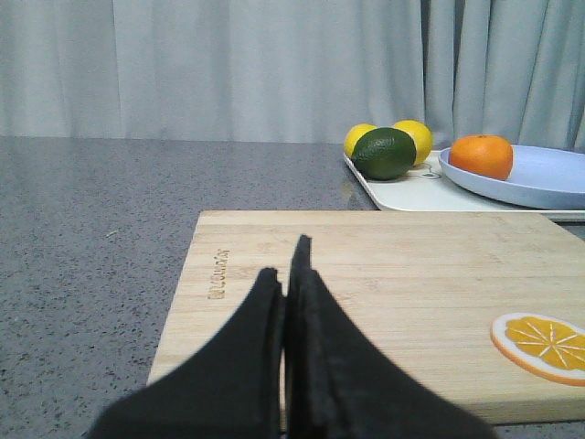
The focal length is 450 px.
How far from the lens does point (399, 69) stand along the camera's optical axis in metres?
0.759

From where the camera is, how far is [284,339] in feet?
0.376

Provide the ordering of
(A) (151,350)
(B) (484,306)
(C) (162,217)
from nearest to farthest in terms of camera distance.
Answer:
1. (A) (151,350)
2. (B) (484,306)
3. (C) (162,217)

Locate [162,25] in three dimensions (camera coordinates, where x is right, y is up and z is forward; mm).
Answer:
(-203, 270, 700)

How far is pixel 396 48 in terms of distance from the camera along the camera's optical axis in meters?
0.749

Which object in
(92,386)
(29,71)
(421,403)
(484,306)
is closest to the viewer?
(421,403)

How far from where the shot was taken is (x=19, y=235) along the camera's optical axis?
0.391 meters

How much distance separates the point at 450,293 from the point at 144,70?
0.607 metres

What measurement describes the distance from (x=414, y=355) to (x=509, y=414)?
0.048m

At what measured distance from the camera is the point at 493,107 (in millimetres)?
808

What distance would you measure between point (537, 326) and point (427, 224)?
15.8 cm

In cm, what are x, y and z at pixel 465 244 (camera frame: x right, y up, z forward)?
(14.0, -3.7, 36.7)

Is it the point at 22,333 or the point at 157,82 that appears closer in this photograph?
the point at 22,333

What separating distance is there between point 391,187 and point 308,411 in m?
0.499

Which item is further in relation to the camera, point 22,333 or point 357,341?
point 22,333

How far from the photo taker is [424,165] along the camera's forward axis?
25.88 inches

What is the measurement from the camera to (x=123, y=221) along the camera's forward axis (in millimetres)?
428

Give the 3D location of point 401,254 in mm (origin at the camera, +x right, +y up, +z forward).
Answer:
(83, -42, 344)

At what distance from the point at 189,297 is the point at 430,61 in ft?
2.115

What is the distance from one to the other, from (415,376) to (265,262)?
5.42 inches

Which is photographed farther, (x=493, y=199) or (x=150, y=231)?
(x=493, y=199)

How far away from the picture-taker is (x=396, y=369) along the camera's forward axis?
7.4cm

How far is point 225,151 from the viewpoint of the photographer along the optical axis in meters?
0.715
